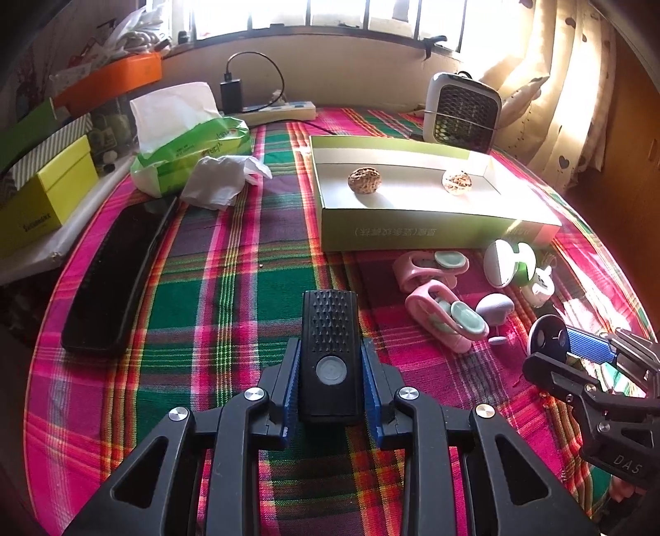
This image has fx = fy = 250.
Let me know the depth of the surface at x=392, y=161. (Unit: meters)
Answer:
Approximately 0.263 meters.
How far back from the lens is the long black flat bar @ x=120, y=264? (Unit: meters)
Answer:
Close to 0.145 meters.
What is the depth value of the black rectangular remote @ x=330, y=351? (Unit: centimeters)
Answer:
Approximately 10.5 centimeters.
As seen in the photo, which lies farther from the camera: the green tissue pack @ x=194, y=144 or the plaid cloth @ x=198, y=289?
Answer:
The green tissue pack, by depth.
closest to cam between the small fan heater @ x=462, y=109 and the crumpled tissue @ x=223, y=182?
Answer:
Closer: the crumpled tissue
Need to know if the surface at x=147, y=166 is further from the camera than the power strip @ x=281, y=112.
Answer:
no
